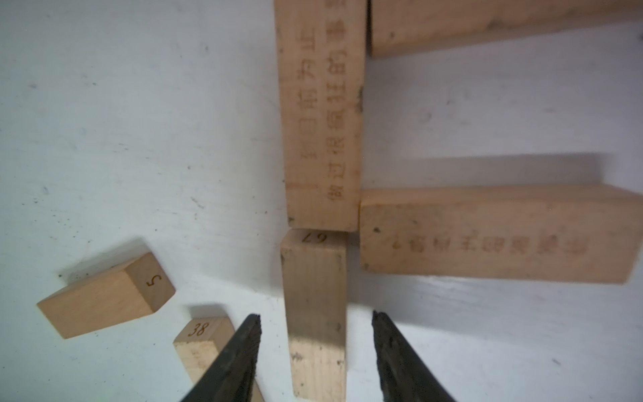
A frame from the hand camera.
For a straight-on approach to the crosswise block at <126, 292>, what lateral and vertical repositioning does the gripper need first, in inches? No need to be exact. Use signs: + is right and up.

[-4, +0]

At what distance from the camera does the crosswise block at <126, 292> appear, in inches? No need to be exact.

4

